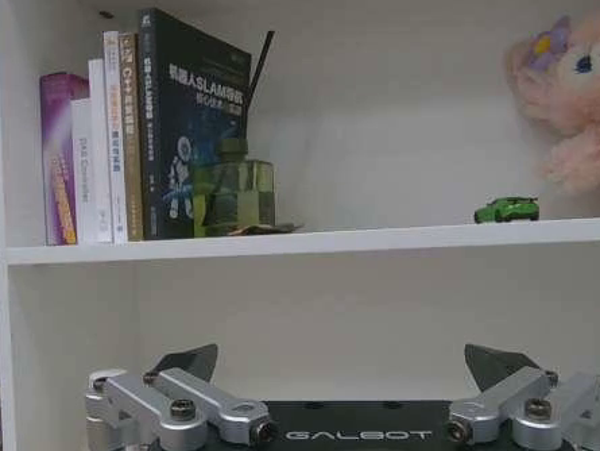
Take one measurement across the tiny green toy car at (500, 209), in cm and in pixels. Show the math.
Physical size: about 6.2 cm
Edges: (477, 209), (538, 209)
Apparent size = 538 - 477 = 61 px
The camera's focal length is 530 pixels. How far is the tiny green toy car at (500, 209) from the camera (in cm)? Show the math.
Distance from the camera = focal length * physical size / apparent size = 530 * 6.2 / 61 = 53.9 cm
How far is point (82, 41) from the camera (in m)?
0.716
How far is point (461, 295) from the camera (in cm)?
68.8
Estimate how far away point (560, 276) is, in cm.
65.8
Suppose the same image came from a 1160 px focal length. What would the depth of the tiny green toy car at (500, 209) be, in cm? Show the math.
Distance from the camera = focal length * physical size / apparent size = 1160 * 6.2 / 61 = 117.9 cm
